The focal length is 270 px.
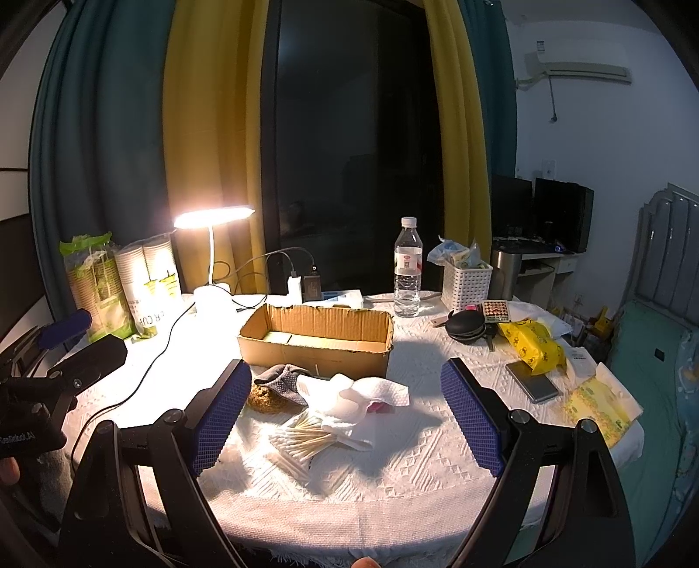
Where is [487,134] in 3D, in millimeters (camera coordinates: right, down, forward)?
(835, -890, 1240)

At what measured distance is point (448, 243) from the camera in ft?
2.09

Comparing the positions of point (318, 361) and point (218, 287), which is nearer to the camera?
point (318, 361)

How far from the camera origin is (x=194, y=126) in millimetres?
549

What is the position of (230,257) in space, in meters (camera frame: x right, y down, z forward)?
(-0.346, -0.085, 0.752)

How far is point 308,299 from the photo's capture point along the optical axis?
2.054ft

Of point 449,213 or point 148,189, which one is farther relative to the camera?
point 449,213

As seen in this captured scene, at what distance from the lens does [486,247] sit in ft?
3.69

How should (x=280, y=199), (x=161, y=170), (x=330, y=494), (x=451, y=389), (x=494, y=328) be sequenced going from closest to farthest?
1. (x=451, y=389)
2. (x=330, y=494)
3. (x=494, y=328)
4. (x=161, y=170)
5. (x=280, y=199)

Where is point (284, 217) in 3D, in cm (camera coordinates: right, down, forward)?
(-23.1, -25.6, 96.8)

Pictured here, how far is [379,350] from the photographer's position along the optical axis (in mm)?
480

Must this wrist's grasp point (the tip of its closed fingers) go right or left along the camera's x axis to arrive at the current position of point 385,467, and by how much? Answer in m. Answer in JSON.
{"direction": "right", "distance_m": 0.043}

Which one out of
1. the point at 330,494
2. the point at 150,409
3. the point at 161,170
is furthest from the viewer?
the point at 161,170

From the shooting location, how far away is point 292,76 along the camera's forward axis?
80.3 centimetres

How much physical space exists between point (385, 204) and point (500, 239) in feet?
2.96

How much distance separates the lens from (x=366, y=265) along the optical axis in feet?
3.67

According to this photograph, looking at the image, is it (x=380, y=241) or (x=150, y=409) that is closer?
(x=150, y=409)

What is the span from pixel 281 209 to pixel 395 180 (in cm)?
48.4

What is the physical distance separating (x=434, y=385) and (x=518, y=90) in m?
2.53

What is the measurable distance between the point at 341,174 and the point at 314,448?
952 millimetres

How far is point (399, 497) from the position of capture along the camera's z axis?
0.686 feet

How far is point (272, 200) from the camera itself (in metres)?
0.93

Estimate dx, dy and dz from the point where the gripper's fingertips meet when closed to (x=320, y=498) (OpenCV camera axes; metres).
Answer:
(-0.027, 0.182, 0.083)

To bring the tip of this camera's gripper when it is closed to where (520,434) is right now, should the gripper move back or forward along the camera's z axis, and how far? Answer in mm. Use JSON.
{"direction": "back", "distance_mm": 72}

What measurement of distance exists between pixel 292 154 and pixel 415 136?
1.784 ft

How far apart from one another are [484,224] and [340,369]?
3.360 feet

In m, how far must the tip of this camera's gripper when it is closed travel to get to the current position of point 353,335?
0.38
